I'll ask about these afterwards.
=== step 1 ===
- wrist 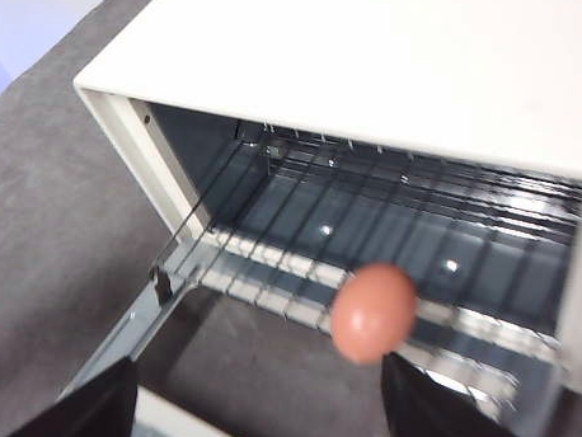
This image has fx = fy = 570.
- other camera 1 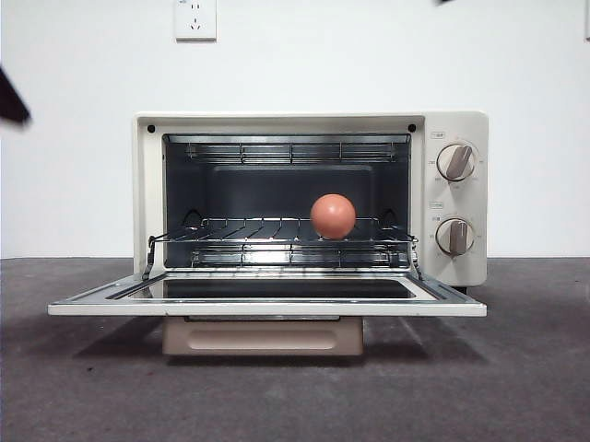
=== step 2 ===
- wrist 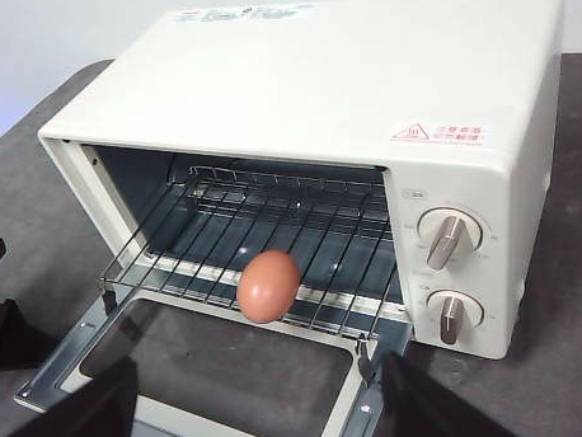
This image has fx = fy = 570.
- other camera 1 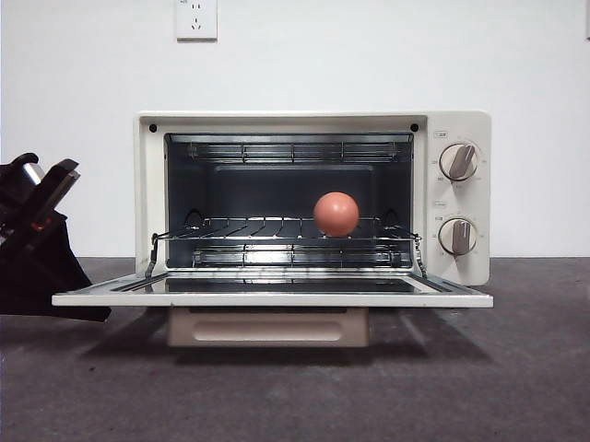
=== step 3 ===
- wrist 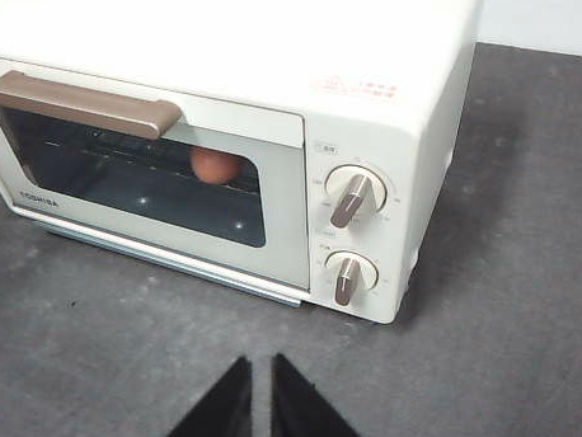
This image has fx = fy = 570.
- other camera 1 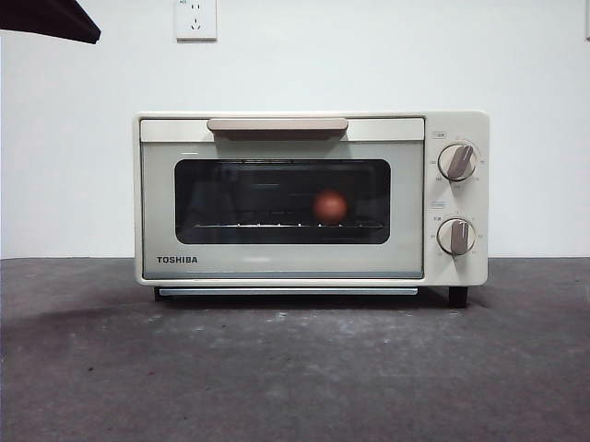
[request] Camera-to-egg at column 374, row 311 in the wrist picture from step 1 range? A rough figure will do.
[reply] 31 cm
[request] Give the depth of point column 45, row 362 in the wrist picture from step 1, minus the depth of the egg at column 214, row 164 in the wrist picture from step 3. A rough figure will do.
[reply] 6 cm
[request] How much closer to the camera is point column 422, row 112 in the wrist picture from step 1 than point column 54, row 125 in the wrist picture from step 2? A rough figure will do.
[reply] 21 cm
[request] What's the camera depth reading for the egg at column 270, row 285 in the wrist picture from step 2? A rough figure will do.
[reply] 42 cm
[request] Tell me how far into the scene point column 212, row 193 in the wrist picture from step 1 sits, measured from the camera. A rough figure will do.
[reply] 45 cm
